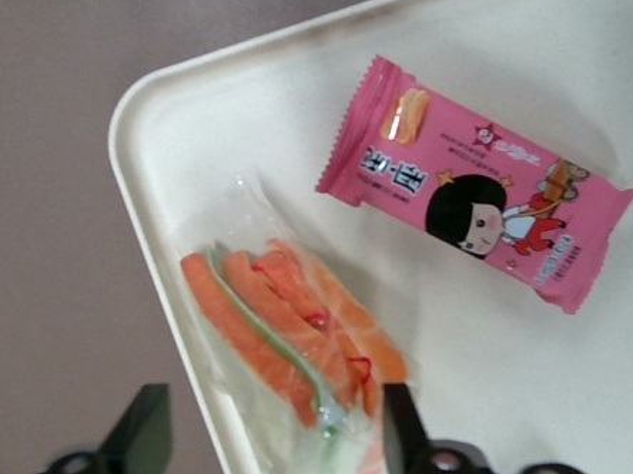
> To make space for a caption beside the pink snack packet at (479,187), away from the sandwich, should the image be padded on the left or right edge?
right
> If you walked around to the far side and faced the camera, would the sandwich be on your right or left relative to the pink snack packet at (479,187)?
right
